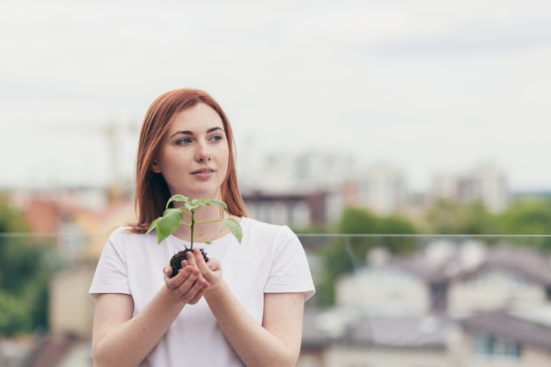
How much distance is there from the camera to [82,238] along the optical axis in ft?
8.96

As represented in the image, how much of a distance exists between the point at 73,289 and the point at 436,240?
2214 millimetres

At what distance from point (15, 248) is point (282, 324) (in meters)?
3.51

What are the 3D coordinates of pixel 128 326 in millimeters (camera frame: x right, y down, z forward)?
(-193, 189, 1220)

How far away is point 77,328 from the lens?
401cm

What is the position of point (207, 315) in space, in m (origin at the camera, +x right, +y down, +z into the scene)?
(-0.09, 0.18, 1.27)

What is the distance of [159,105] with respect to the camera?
4.27 ft

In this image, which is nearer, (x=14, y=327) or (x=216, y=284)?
(x=216, y=284)

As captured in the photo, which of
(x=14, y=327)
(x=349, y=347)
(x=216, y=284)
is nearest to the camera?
(x=216, y=284)

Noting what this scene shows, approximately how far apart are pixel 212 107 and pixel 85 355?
2.47 m

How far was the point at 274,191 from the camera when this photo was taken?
196 ft

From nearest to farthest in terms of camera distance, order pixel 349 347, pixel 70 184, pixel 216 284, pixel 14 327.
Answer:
1. pixel 216 284
2. pixel 349 347
3. pixel 14 327
4. pixel 70 184

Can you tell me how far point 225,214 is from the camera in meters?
1.37

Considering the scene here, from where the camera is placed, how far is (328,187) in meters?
62.7

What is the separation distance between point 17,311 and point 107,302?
11.2 ft

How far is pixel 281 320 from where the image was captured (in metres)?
1.27

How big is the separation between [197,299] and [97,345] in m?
0.18

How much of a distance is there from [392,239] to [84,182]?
54.0 m

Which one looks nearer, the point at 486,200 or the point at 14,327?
the point at 14,327

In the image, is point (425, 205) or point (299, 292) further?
point (425, 205)

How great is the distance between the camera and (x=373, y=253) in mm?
2732

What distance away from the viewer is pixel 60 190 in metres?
53.7

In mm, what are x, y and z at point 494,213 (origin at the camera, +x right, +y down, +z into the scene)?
(13299, 1820, 56219)
